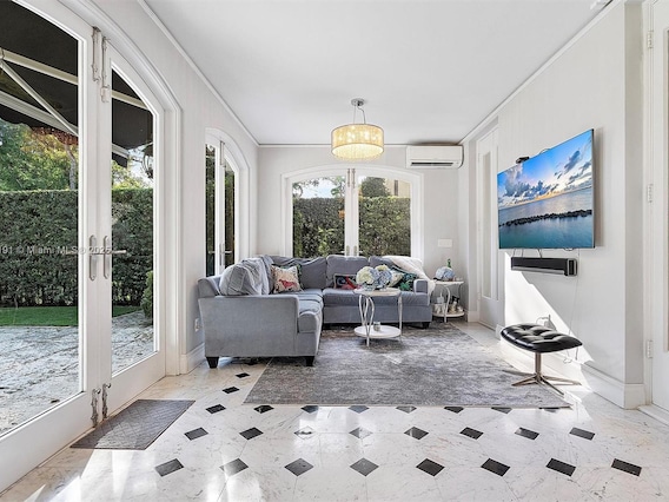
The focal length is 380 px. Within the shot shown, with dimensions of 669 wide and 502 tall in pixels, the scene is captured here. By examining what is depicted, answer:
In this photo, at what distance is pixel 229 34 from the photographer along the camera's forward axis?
284 cm

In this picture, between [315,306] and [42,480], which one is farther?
[315,306]

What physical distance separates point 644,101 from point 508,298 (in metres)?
2.17

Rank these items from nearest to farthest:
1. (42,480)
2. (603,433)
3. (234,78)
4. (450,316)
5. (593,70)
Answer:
(42,480)
(603,433)
(593,70)
(234,78)
(450,316)

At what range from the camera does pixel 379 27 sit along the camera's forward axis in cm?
275

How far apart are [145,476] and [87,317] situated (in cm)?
92

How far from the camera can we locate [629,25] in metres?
2.37

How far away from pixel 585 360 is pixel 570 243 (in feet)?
2.81

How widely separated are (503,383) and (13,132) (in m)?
3.33

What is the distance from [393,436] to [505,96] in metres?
3.55

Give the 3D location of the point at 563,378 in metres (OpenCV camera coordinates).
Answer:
(1.78, 0.99, 2.93)

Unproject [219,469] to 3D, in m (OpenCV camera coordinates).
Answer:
(-0.53, 1.02, 1.77)

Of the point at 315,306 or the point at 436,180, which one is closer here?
the point at 315,306

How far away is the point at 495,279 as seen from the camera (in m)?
4.70

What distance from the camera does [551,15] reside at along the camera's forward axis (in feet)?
8.53

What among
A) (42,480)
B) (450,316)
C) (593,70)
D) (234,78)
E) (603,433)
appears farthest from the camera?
(450,316)

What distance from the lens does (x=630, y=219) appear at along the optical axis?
2.38 m

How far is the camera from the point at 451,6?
2.50 metres

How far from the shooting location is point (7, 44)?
1668 mm

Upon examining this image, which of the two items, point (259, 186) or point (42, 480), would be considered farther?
point (259, 186)

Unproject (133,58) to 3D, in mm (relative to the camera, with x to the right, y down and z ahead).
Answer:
(-1328, -1275, 2513)

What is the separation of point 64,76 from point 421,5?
2185 mm

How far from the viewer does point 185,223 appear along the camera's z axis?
3198 millimetres
